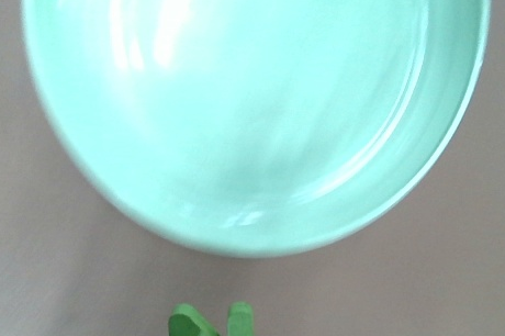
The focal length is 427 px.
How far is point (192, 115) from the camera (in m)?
0.202
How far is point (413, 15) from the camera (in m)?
0.202
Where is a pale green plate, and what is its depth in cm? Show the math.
Position in the image: (248, 94)
Endpoints: (40, 98), (470, 98)
Apparent size = 470 - 40 = 430 px
Real size ~ 19.5 cm
Depth = focal length * real size / apparent size = 427 * 19.5 / 430 = 19.4 cm
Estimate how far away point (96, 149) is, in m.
0.187
